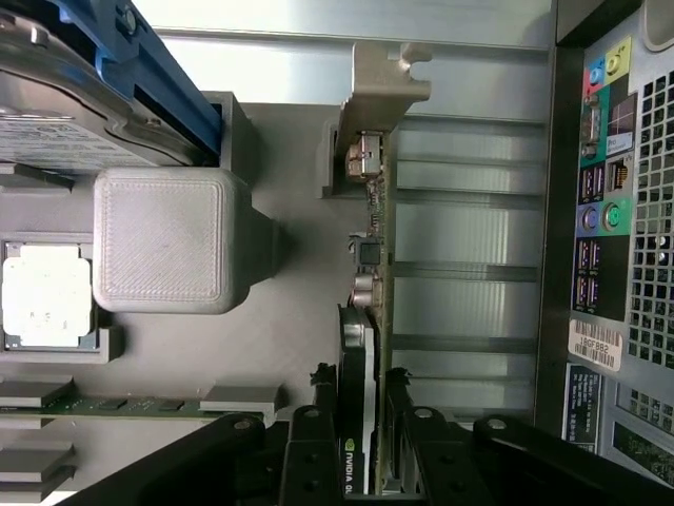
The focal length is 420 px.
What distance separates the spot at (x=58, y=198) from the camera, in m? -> 0.216 metres
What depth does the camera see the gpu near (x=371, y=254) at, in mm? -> 152 millimetres
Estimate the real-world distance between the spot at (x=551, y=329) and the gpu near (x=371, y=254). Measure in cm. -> 12.0 centimetres
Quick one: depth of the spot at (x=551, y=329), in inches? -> 8.3 inches
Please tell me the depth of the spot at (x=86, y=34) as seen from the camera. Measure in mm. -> 79 millimetres
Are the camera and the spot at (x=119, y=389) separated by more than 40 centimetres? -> Nope
